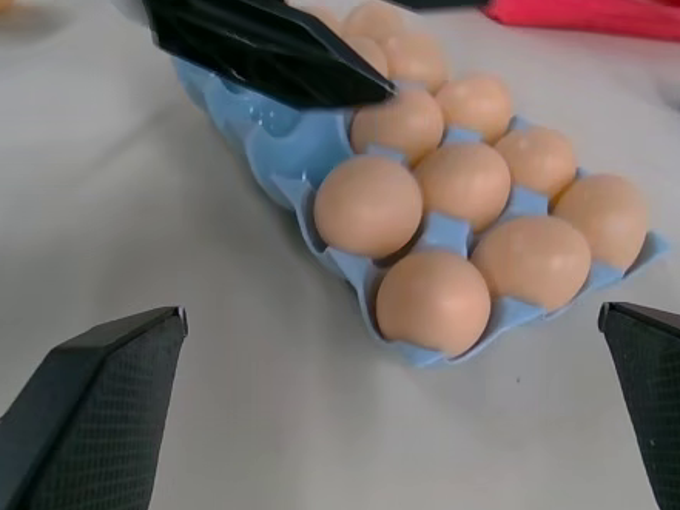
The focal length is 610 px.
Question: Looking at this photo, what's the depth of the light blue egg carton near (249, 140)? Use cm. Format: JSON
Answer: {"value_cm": 26.8}

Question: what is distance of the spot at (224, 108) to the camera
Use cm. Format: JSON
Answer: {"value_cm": 29.1}

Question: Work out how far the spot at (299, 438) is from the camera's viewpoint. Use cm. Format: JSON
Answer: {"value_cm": 20.5}

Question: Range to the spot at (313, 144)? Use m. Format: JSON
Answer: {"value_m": 0.287}

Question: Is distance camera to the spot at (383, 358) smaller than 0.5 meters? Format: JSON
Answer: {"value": true}

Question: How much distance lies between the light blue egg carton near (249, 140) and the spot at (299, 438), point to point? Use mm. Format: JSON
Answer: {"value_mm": 130}

